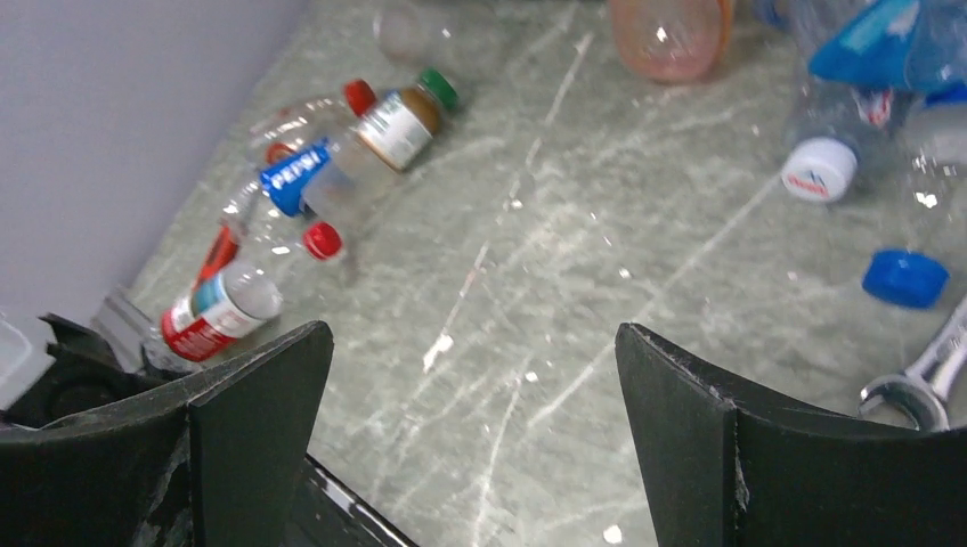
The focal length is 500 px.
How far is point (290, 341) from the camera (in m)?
0.123
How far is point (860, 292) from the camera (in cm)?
26.8
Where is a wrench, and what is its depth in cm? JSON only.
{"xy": [911, 390], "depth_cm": 23.8}
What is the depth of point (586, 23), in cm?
44.7
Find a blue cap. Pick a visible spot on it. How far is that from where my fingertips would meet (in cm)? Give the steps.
Where the fingertips would meet: at (473, 333), depth: about 14.9 cm
Blue cap: at (904, 279), depth: about 23.3 cm
Forward = object depth - fingertip depth = 23.3 - 14.9 = 8.4 cm
Right of the fingertips: about 20.2 cm
Down from the fingertips: about -1.5 cm
Straight-line distance = sqrt(forward^2 + right^2 + down^2) = sqrt(8.4^2 + 20.2^2 + (-1.5)^2) = 21.9 cm
